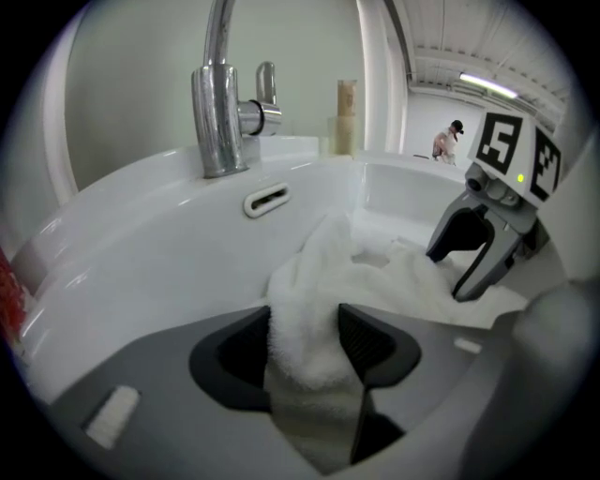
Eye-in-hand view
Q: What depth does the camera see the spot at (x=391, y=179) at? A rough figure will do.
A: 271 millimetres
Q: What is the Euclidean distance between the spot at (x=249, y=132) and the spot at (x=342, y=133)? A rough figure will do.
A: 227 millimetres
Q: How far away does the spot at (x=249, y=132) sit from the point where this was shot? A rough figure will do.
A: 143 millimetres
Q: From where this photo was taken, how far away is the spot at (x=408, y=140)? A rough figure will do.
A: 2665 millimetres
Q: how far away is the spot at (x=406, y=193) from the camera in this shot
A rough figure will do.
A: 265 millimetres
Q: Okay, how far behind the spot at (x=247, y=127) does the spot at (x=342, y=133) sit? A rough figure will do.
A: 139 millimetres
